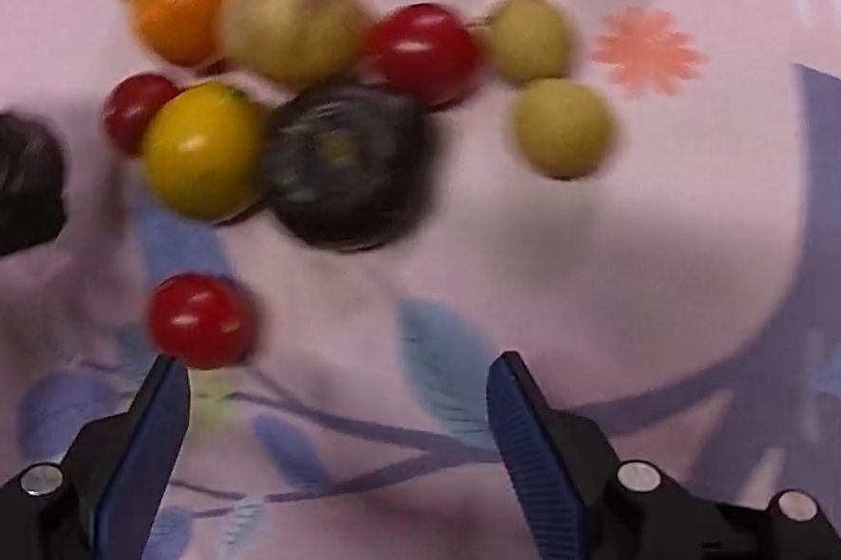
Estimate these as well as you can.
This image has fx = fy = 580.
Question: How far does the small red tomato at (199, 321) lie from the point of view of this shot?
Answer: 6 inches

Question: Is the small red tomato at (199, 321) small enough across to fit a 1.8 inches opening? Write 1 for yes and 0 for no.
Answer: 1

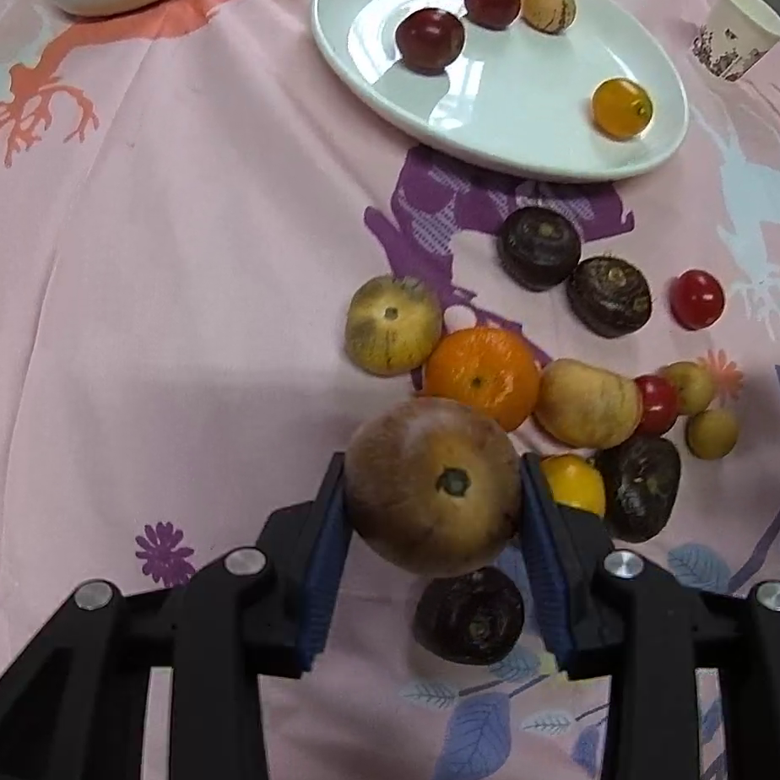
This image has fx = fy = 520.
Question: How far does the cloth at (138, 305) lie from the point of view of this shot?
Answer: 8 inches

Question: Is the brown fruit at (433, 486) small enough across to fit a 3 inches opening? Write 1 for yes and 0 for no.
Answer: 1

